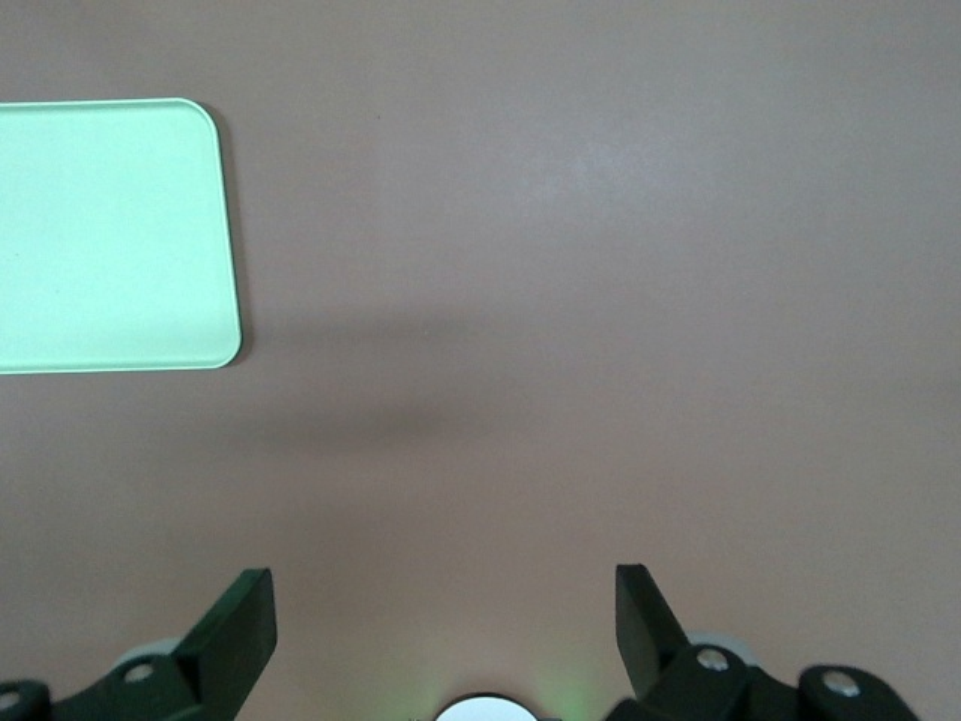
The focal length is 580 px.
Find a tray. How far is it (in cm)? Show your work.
Location: (117, 263)
Opposite edges: (113, 102), (120, 370)
Size in the image = sqrt((120 - 113)^2 + (370 - 102)^2) = 268 px
Physical size ≈ 26.9 cm
Depth = focal length * physical size / size in the image = 580 * 26.9 / 268 = 58.2 cm
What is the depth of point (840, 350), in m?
0.60
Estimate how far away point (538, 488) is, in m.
0.64
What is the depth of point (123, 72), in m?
0.56
